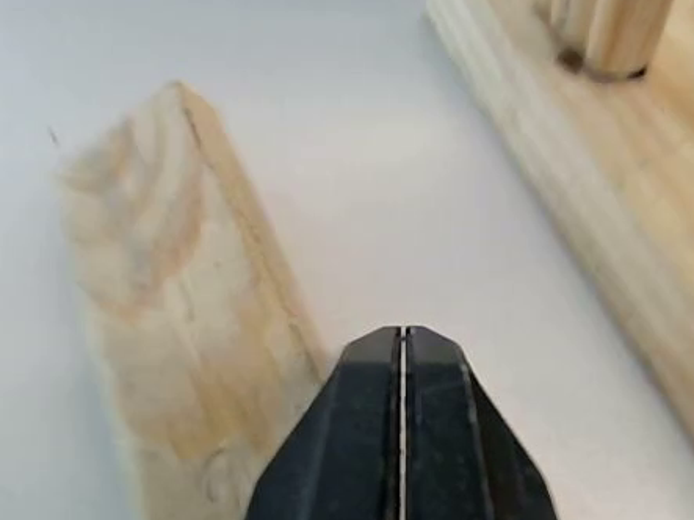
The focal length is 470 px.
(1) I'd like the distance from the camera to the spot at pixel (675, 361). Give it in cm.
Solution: 10.5 cm.
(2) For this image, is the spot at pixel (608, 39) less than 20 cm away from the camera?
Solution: Yes.
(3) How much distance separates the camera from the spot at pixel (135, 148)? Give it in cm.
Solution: 11.8 cm.
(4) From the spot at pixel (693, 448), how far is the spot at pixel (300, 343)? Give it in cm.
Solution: 9.7 cm.
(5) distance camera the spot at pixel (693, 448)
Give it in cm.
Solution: 10.4 cm.
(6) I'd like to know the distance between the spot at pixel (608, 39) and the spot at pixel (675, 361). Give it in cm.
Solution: 8.4 cm.
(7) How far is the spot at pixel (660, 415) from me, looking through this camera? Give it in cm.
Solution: 10.7 cm.
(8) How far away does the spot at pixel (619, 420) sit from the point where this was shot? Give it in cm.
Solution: 10.6 cm.
